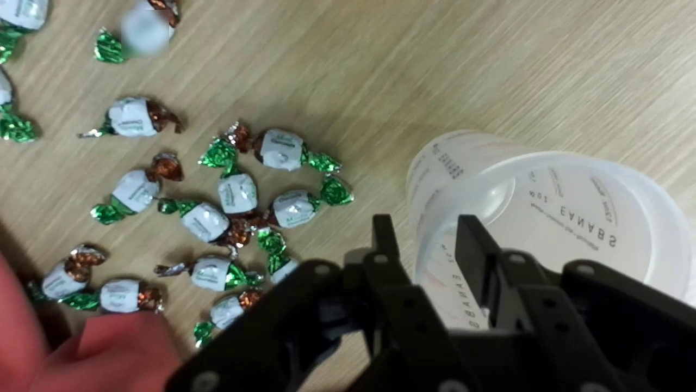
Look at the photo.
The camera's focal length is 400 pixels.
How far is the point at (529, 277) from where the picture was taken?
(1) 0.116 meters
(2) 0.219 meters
(1)

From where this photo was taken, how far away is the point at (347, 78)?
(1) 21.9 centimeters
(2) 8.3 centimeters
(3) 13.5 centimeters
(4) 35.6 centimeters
(1)

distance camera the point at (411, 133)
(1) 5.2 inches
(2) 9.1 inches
(2)

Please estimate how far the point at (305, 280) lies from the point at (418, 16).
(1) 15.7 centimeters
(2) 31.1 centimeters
(1)

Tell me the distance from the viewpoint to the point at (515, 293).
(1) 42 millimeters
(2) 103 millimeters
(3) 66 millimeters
(2)

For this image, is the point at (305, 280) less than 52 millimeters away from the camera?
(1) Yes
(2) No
(2)

